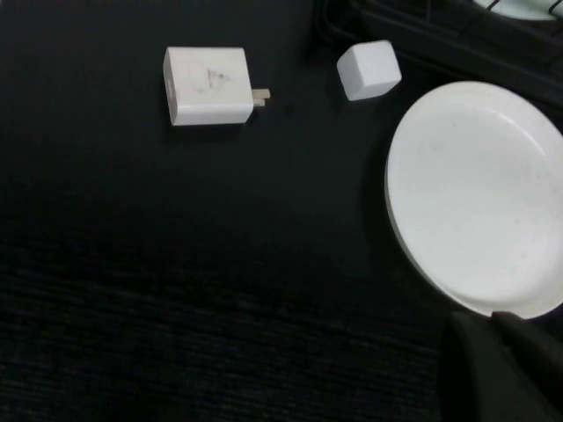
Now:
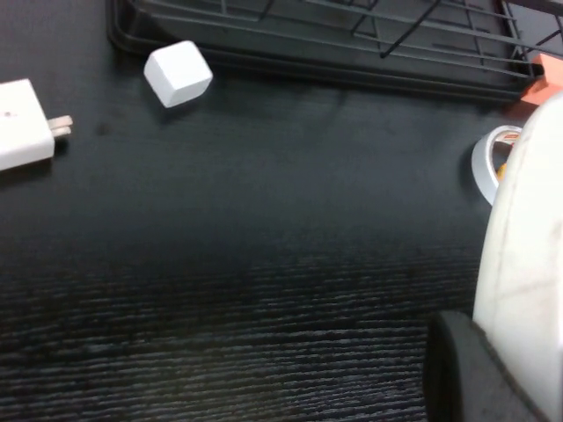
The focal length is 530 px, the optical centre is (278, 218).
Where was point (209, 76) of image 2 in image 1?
[398, 78]
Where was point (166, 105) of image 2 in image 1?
[350, 98]
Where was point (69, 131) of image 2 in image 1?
[263, 104]
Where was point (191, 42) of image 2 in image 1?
[389, 43]
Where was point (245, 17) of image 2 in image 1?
[445, 29]
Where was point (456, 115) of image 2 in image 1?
out of view
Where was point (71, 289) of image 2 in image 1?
[235, 246]
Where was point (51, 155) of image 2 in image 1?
[244, 121]
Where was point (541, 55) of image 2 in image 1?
out of view
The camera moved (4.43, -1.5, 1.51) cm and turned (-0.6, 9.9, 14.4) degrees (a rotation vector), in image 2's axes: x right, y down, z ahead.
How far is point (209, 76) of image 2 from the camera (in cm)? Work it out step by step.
Same point in image 1: (398, 78)
Lens distortion: small
Corrected for the turn = (398, 78) rotated by (0.6, -9.9, -14.4) degrees = (267, 61)
Disparity in x = 267 − 209 = 58 px
Pixels from centre = 267 − 278 = -11 px
Depth = (focal length × move right − pixels from centre × move ahead) ÷ disparity = (530 × 4.43 − (-11) × 1.51) ÷ 58 = (2347.9 − (-16.61)) ÷ 58 = 2364.51 ÷ 58 = 40.8 cm
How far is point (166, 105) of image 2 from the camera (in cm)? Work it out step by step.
Same point in image 1: (350, 98)
Lens distortion: small
Corrected for the turn = (350, 98) rotated by (0.6, -9.9, -14.4) degrees = (226, 90)
Disparity in x = 226 − 166 = 60 px
Pixels from centre = 226 − 278 = -52 px
Depth = (focal length × move right − pixels from centre × move ahead) ÷ disparity = (530 × 4.43 − (-52) × 1.51) ÷ 60 = (2347.9 − (-78.52)) ÷ 60 = 2426.42 ÷ 60 = 40.4 cm
